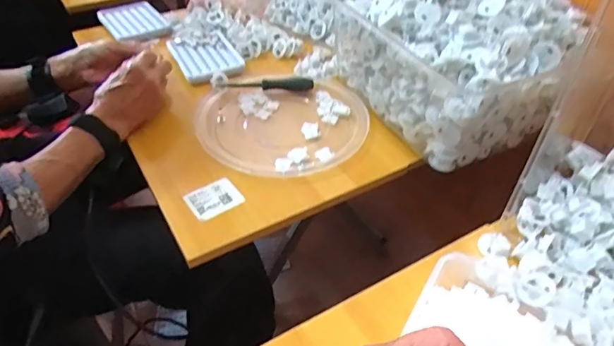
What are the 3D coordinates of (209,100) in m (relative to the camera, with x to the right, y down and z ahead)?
(-0.144, -0.107, 0.674)

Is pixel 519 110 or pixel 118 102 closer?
pixel 519 110

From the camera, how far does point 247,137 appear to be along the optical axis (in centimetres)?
63.6

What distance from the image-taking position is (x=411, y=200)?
1028mm

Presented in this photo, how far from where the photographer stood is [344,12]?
640 millimetres

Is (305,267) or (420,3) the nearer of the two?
(420,3)

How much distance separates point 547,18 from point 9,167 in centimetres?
63.0

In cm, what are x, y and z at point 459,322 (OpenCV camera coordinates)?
(12.9, 12.6, 38.5)

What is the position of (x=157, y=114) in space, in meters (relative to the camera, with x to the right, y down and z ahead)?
(-0.212, -0.083, 0.647)

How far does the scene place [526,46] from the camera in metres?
0.532

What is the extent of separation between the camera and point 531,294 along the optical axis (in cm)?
43.2

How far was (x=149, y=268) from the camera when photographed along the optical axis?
21.17 inches

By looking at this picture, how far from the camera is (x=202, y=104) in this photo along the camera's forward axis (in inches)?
26.41

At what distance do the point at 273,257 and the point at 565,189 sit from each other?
20.89 inches

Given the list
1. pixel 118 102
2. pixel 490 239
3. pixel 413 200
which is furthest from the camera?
pixel 413 200

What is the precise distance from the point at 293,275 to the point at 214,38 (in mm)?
572

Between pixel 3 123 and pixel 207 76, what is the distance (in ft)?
1.953

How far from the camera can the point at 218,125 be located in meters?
0.642

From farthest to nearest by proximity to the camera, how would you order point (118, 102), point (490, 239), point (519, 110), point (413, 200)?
point (413, 200) → point (118, 102) → point (519, 110) → point (490, 239)

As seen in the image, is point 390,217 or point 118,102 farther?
point 390,217

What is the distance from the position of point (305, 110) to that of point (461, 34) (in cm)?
23.3

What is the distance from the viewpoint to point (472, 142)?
54.4 centimetres

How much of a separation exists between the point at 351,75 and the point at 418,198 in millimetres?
432
